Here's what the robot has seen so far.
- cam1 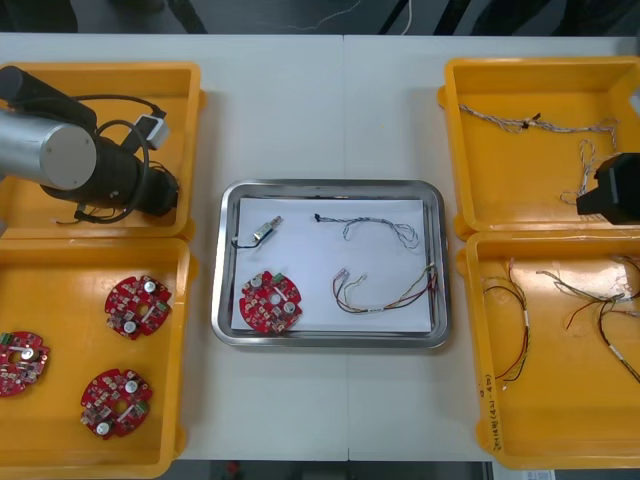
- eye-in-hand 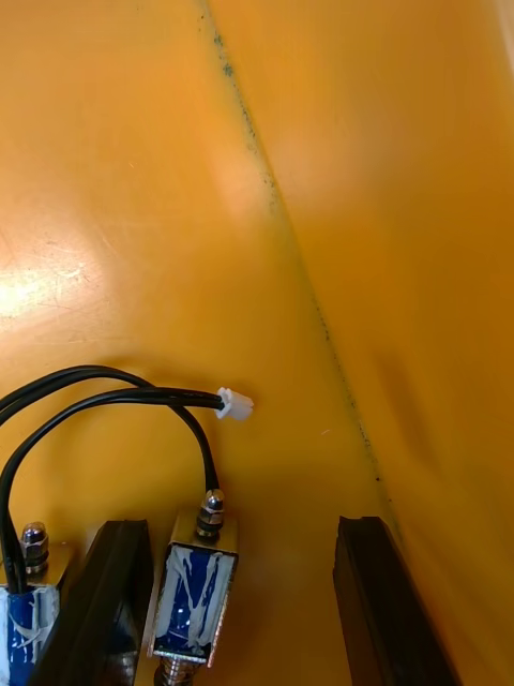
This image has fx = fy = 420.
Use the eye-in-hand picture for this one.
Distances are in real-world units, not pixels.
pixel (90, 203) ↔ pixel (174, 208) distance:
1.8 cm.
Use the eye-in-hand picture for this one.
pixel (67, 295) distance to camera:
9.4 cm.
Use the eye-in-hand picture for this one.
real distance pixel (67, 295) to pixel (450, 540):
9.6 cm.
